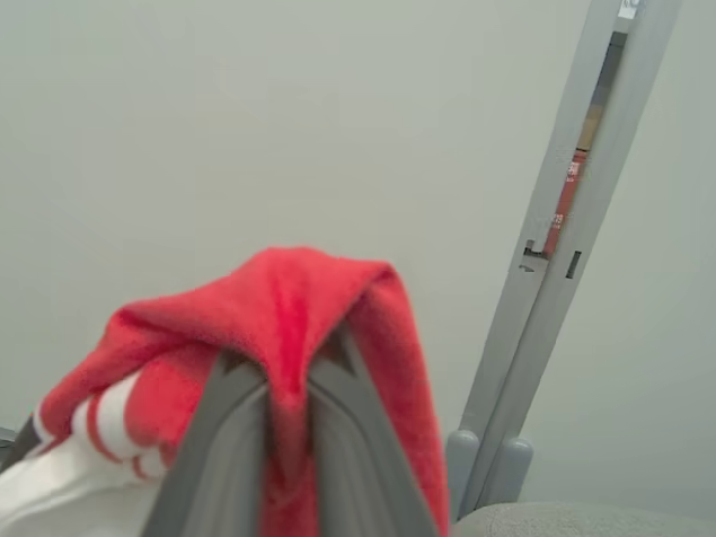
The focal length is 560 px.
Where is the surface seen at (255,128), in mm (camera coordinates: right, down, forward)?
(-118, -163, 626)

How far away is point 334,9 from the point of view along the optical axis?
0.589m

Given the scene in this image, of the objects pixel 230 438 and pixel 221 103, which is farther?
pixel 221 103

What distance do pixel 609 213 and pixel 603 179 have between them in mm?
40

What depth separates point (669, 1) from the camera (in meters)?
0.608

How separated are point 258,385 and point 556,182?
64.0 cm

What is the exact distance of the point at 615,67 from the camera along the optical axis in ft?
2.103

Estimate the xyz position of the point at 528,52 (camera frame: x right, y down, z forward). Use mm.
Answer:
(180, -232, 618)

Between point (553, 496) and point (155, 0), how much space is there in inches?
31.60

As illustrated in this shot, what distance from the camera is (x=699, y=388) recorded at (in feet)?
2.463

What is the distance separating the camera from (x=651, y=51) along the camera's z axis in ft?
2.058

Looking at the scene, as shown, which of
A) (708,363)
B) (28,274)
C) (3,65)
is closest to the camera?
(3,65)

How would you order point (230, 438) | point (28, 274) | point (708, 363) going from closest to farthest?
point (230, 438), point (28, 274), point (708, 363)

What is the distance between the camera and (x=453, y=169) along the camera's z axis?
2.147 ft

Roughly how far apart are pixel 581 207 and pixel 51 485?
66.4cm

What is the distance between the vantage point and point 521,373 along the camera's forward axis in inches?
29.32

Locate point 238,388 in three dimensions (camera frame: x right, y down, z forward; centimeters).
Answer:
(-1.8, 1.9, 8.5)

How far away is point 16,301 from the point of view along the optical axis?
67.9 cm

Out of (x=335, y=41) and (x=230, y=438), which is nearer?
(x=230, y=438)

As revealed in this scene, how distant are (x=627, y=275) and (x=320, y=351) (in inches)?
27.06

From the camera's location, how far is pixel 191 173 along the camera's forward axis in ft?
2.095

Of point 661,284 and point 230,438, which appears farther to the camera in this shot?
point 661,284

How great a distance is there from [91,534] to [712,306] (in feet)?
2.509
